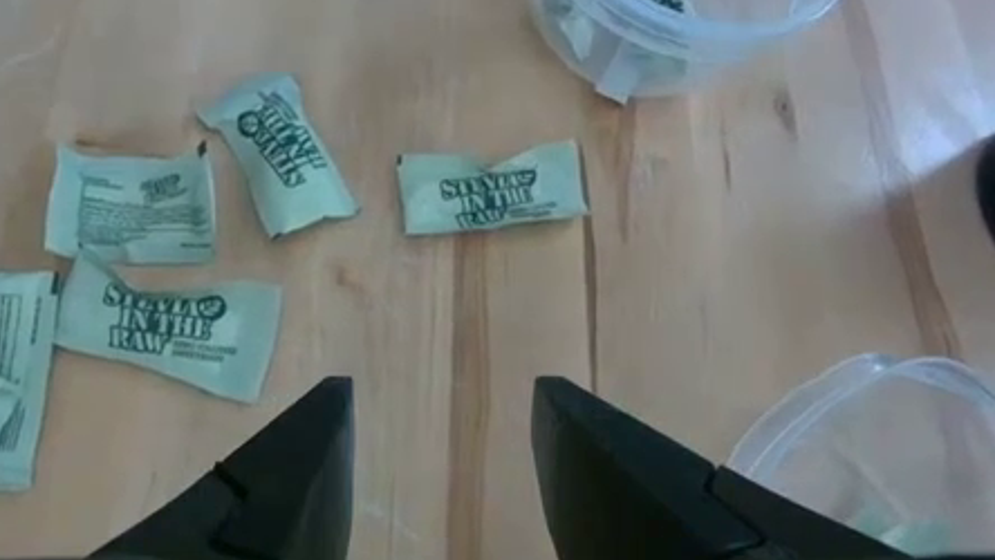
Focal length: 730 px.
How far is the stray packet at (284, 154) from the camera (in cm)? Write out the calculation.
Real span: about 2.6 cm
Edge pixels: (244, 175), (318, 138)
Apparent span = sqrt((318 - 244)^2 + (175 - 138)^2) = 83 px
Depth = focal length * real span / apparent span = 730 * 2.6 / 83 = 22.9 cm
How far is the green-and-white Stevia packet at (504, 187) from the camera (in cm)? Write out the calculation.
Real span: about 6.1 cm
Edge pixels: (403, 196), (581, 181)
Apparent span = sqrt((581 - 403)^2 + (196 - 181)^2) = 179 px
Depth = focal length * real span / apparent span = 730 * 6.1 / 179 = 24.9 cm
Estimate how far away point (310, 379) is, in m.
0.21
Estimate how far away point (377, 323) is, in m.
0.22
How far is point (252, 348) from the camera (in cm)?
20.6
